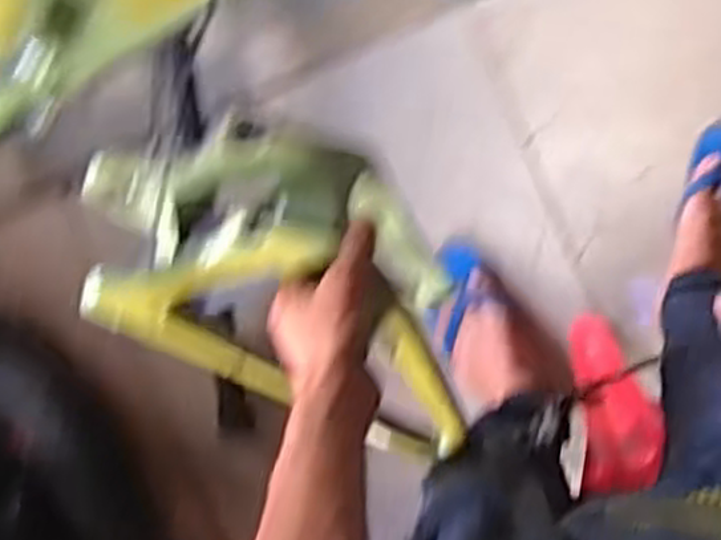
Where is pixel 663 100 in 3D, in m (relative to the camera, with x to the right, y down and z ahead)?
(0.411, -0.229, 1.320)

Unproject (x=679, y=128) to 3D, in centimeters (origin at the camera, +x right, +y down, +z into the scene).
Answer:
(43.2, -19.1, 131.6)

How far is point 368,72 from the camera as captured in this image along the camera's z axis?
131.2 cm

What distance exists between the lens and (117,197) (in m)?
0.75

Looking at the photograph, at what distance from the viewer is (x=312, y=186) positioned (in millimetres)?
729

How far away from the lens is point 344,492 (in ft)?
1.93

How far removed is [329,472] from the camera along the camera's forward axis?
58.9cm

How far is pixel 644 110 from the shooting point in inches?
52.19

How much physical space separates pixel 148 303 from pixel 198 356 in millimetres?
59

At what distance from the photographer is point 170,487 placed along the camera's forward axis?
1417 mm

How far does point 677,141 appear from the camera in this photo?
1.32m

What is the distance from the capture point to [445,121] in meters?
1.34

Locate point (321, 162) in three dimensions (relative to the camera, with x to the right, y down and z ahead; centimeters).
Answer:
(-2.3, -7.7, 72.9)
